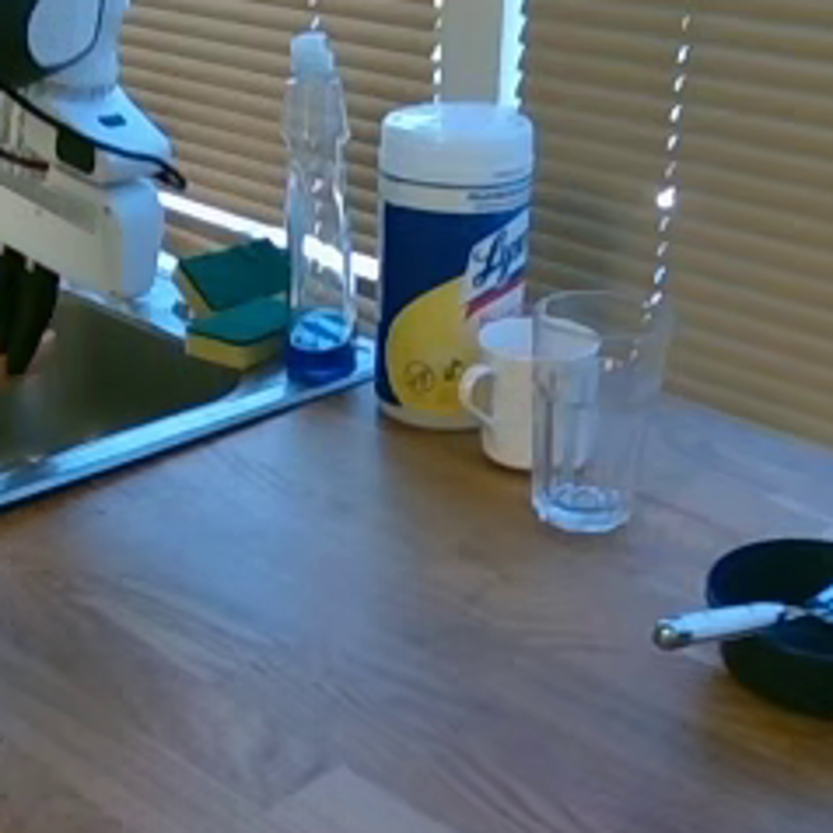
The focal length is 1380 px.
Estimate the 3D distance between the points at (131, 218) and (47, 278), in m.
0.10
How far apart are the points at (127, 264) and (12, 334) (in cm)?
13.5
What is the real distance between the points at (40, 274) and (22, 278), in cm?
1.8
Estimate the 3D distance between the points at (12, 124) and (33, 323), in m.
0.15
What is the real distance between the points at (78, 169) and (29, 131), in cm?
3.9
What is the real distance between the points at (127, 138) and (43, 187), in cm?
7.2
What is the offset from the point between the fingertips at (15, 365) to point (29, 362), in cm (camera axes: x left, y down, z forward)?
-1.1, -0.2, -0.4
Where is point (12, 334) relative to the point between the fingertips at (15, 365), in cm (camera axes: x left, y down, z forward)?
-0.4, -1.7, -2.7
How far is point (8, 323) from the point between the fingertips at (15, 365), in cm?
3.8
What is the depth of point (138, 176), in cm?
85.7
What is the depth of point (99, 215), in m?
0.87
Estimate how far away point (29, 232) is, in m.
0.91
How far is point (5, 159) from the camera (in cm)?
88.0
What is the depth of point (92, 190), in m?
0.85
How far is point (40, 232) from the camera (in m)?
0.91
